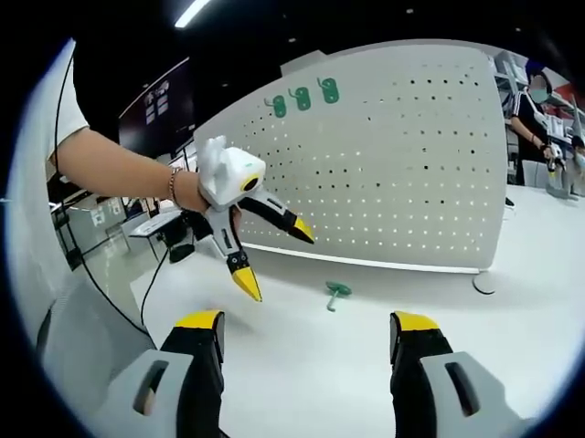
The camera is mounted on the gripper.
(1) Along the optical axis, what's the offset from the surface at (269, 130) to the surface at (254, 269)? Answer in inches. Number only.
Solution: 2.8
(2) Is the surface at (313, 93) nearer the camera than the surface at (280, 135), or is it the reverse?
Solution: surface at (313, 93)
(3) What's the depth of the surface at (386, 283) in this frame? Answer in inches. Number only.
Solution: 11.5
(4) What's the distance from my viewpoint to the surface at (225, 125)? Answer in inches. Number only.
Solution: 15.6
(5) Can you tell how far the surface at (240, 171) is from the camera? Answer in inches. Number only.
Solution: 7.9
